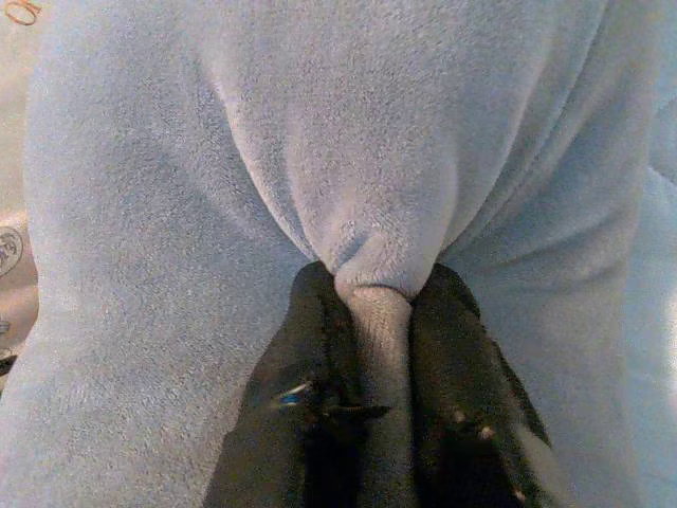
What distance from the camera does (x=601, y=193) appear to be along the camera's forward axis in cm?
10.2

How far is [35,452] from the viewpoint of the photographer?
0.315ft

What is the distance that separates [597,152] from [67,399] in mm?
135

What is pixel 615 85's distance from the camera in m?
0.09

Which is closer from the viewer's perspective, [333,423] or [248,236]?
[333,423]

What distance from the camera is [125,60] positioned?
0.319 ft

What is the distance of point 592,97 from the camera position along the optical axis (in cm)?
8.9

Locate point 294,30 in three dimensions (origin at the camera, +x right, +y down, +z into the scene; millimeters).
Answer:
(-8, -39, 76)

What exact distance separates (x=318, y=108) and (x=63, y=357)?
87 mm

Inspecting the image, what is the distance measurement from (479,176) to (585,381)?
0.219 feet

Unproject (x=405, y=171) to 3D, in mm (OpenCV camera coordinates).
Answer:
(12, -14, 76)

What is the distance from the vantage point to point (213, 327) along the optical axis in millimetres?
100

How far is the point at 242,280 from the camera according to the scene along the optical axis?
0.334ft

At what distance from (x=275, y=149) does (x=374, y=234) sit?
0.03 meters

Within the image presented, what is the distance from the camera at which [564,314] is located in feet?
0.36

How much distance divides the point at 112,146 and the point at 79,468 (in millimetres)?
72

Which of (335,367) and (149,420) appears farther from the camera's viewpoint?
(149,420)

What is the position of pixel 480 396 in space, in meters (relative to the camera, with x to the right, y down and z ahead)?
(0.020, 0.020, 0.060)

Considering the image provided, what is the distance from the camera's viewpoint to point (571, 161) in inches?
3.84

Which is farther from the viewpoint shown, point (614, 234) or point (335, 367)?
point (614, 234)

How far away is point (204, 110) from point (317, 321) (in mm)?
54
